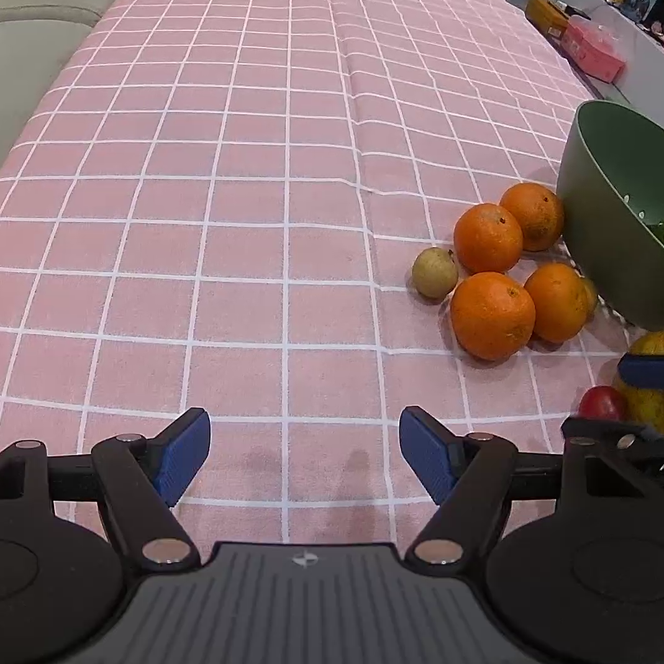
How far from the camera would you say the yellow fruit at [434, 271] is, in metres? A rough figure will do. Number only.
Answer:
0.24
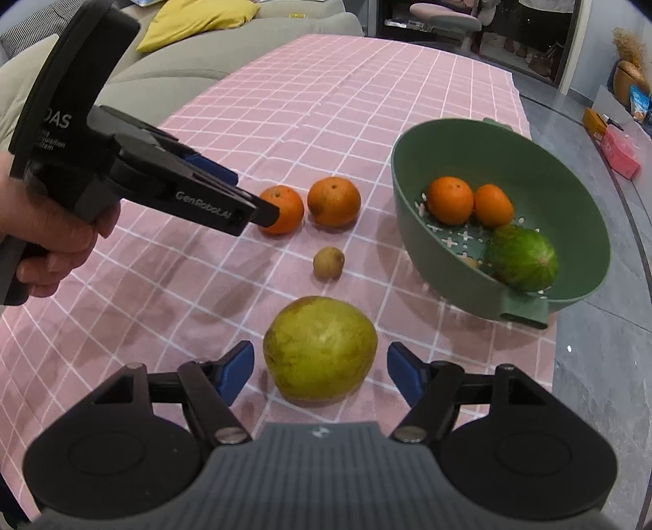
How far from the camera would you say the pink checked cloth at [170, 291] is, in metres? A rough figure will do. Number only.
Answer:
0.24
